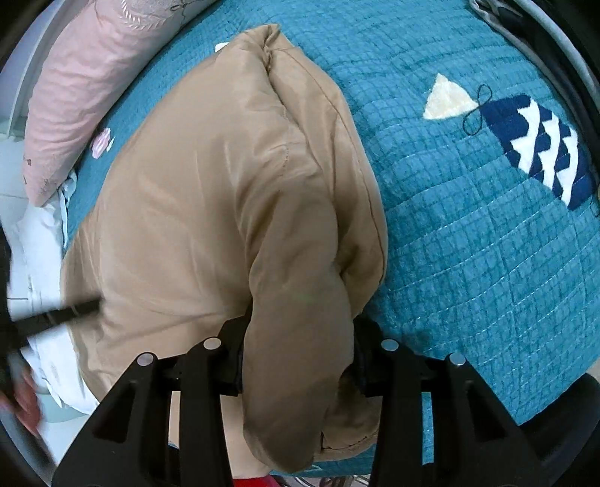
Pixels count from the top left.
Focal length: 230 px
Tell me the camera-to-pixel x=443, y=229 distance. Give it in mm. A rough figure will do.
It's 111 mm away.
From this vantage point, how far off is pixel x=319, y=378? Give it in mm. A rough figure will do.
I'd say 65 mm.
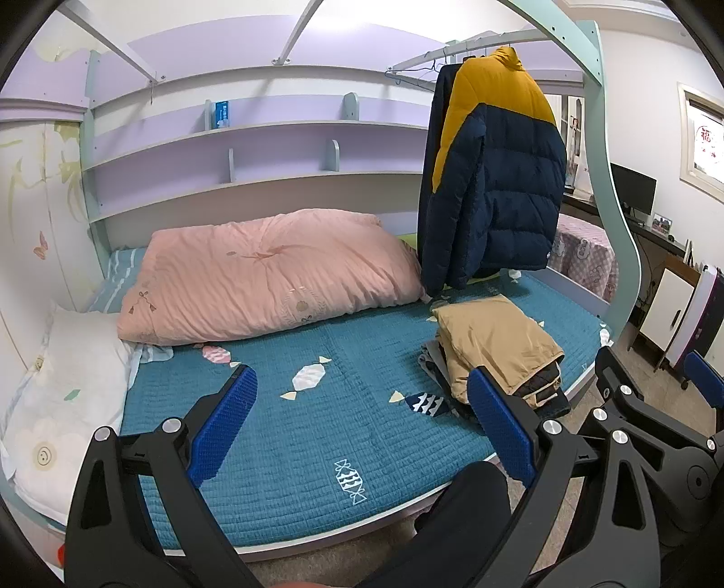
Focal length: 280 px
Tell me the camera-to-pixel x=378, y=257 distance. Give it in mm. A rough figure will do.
It's 836 mm away.
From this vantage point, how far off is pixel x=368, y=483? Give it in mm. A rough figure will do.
I'd say 419 mm.
